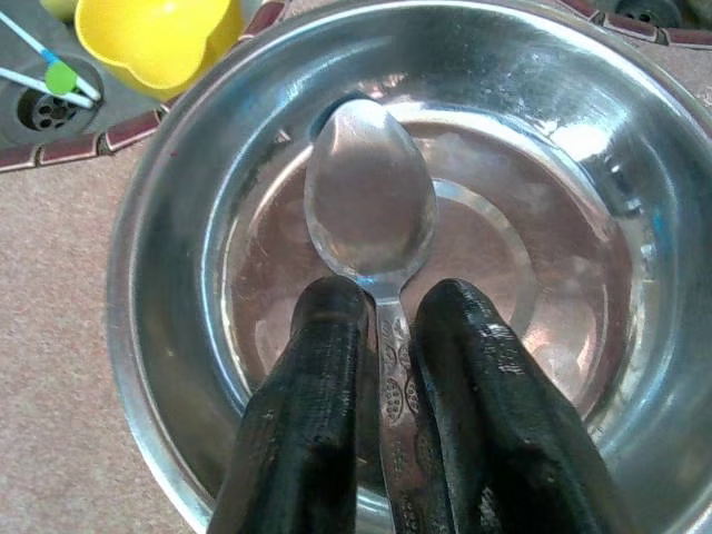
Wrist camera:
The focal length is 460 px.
Measured from the camera, pixel (159, 30) is 273 millimetres away.
Measured from the camera, pixel (316, 161) is 128 millimetres away.
Measured from the camera, pixel (415, 465) is 74 millimetres away.
Measured from the camera, pixel (211, 361) is 125 millimetres away.
Measured from the camera, pixel (616, 52) is 124 millimetres away.
Measured from the camera, pixel (350, 245) is 121 millimetres away.
